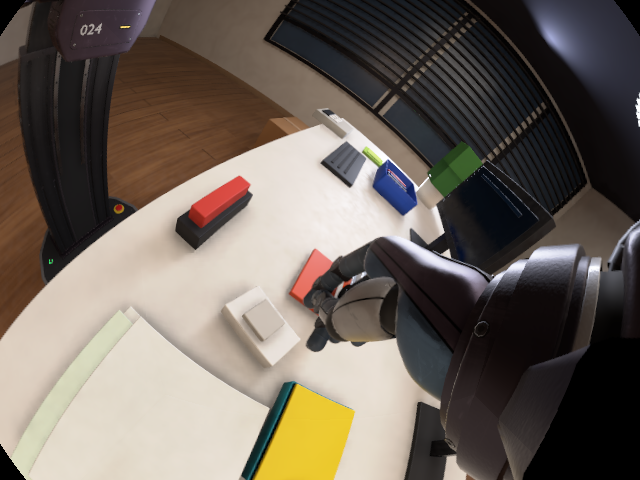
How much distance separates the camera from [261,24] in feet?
6.97

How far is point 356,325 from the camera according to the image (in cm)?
8.2

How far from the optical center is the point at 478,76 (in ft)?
5.87

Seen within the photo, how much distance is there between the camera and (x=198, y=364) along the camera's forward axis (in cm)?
23.5

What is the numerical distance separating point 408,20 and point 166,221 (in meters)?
3.15

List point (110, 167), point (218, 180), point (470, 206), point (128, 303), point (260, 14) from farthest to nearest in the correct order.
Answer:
point (260, 14) → point (110, 167) → point (470, 206) → point (218, 180) → point (128, 303)

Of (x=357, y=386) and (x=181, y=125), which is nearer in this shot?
(x=357, y=386)

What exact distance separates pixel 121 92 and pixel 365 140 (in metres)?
2.33

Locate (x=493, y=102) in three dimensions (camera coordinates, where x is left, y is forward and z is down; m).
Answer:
(-2.140, 1.879, -1.696)

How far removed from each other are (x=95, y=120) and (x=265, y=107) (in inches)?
111.25

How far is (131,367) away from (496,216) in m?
0.89

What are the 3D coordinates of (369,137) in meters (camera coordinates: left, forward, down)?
(-0.647, 2.737, -1.339)

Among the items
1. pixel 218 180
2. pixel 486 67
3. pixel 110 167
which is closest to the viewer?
pixel 218 180

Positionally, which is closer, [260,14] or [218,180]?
[218,180]

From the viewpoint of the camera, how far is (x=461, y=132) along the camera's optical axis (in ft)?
7.47

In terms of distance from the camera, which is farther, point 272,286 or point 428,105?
point 428,105

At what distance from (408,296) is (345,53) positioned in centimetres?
311.6

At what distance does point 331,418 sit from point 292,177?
567 millimetres

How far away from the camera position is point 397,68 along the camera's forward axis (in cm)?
210.6

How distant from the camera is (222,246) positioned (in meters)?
0.36

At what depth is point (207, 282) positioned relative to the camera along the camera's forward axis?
0.31 m

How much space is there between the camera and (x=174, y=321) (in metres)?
0.25

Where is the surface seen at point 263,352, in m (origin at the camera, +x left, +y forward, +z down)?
(0.075, 0.272, 0.149)
